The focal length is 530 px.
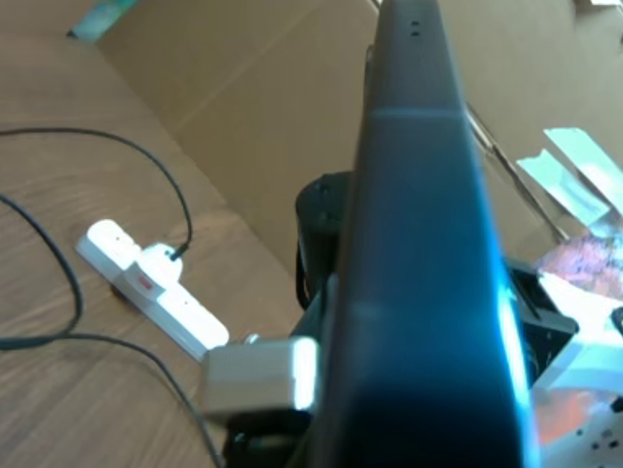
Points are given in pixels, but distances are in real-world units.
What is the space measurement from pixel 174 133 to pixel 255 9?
26.6 cm

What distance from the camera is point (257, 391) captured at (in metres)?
0.180

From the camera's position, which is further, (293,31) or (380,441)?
(293,31)

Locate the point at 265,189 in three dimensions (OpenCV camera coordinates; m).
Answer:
(-0.081, -0.083, 0.988)

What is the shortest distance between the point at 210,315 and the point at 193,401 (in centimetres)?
11.6

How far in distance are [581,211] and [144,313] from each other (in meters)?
0.717

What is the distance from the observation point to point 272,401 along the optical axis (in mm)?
177

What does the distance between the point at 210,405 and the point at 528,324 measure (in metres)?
0.179

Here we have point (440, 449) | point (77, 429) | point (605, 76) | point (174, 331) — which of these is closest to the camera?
point (440, 449)

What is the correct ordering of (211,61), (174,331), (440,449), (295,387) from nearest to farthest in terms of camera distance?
(440,449) < (295,387) < (174,331) < (211,61)

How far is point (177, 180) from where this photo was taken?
89.8 centimetres

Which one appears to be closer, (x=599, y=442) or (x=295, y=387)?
(x=295, y=387)

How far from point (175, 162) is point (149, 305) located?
377mm

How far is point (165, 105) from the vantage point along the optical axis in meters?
0.984

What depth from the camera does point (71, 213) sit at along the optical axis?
635 millimetres

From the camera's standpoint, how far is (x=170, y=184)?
867 mm

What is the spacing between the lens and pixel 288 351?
0.184 metres

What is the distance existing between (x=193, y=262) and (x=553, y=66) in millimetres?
646

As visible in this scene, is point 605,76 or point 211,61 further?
point 211,61

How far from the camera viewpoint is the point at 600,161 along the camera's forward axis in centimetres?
85.3

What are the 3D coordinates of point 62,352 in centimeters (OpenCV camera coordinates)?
(-22.1, 10.6, 50.3)

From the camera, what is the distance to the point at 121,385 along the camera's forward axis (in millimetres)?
530

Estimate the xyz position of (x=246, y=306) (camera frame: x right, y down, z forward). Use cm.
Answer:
(-9.5, 10.8, 80.7)
